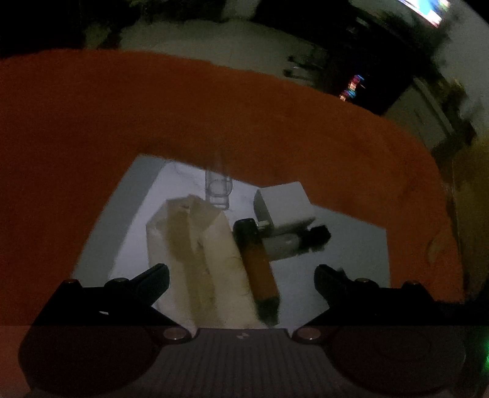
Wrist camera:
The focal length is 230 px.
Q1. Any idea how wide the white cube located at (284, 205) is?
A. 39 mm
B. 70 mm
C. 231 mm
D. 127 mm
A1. B

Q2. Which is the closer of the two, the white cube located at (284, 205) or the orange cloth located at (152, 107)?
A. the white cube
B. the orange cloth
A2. A

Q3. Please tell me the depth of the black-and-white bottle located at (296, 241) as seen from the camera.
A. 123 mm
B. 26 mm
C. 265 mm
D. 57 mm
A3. C

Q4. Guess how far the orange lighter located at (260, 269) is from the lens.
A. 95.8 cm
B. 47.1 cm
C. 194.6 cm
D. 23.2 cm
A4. D

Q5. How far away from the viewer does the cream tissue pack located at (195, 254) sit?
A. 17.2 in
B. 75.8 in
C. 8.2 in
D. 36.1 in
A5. C

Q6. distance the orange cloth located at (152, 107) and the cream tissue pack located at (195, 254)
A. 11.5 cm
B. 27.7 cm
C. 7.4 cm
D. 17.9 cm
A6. B

